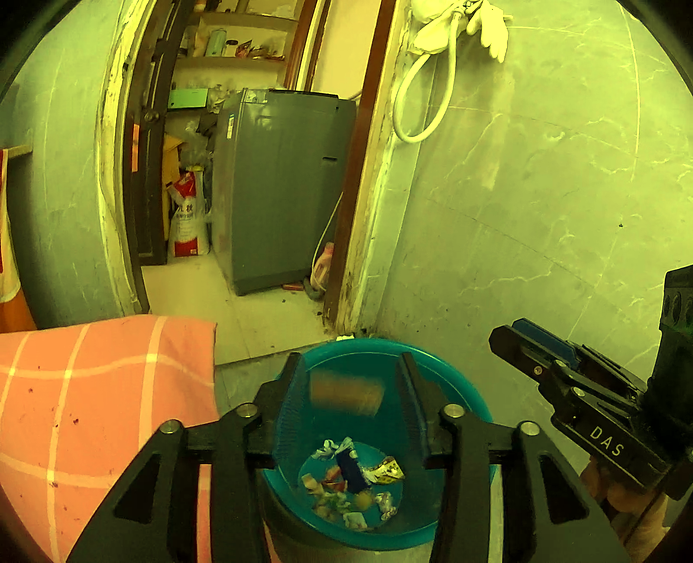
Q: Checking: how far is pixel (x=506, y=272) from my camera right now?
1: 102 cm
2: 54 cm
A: 2
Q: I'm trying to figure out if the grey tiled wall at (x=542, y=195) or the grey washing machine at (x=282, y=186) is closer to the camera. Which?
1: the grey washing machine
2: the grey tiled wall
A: 2
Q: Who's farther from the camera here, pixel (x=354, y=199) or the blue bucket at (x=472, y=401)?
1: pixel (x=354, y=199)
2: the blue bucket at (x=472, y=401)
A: 1
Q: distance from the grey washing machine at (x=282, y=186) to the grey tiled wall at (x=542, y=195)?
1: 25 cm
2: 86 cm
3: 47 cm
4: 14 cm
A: 2
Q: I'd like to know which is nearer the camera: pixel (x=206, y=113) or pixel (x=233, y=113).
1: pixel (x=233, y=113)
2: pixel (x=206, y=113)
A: 1
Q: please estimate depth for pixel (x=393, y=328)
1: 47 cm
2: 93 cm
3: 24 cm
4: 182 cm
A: 2
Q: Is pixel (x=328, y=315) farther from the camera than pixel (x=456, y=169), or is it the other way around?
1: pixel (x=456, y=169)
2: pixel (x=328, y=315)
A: 2
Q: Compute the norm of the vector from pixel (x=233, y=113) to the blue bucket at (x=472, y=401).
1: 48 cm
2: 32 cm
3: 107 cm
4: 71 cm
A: 3
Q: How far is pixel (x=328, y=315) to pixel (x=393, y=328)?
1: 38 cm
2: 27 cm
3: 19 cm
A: 2
